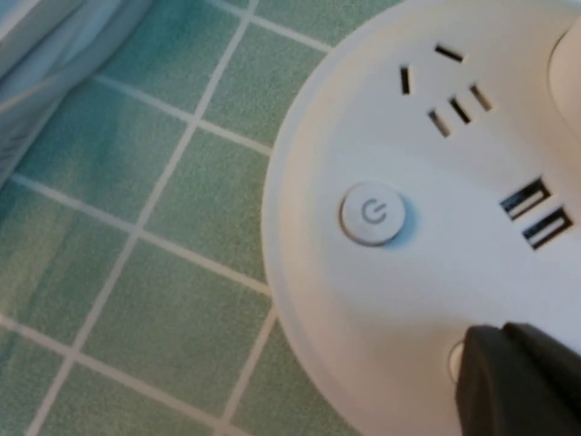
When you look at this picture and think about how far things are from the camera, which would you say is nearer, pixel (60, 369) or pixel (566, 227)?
pixel (566, 227)
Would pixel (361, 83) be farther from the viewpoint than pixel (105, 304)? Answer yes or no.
no
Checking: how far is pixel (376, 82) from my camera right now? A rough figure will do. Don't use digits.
one hundred thirty-six millimetres
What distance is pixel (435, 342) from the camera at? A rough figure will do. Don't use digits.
one hundred twenty-three millimetres
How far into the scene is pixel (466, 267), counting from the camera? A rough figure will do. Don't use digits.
one hundred twenty-six millimetres
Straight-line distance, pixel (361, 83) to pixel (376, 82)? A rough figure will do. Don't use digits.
four millimetres
